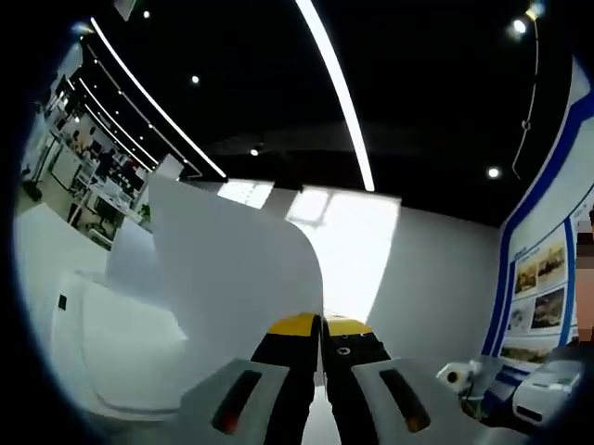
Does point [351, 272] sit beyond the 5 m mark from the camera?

no

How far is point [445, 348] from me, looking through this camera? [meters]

1.575 m.

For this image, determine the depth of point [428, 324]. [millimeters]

Approximately 1813 mm.

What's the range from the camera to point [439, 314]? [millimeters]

Approximately 1818 mm.

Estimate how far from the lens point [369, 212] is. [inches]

The depth is 111.6 in.

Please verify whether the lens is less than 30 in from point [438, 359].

no

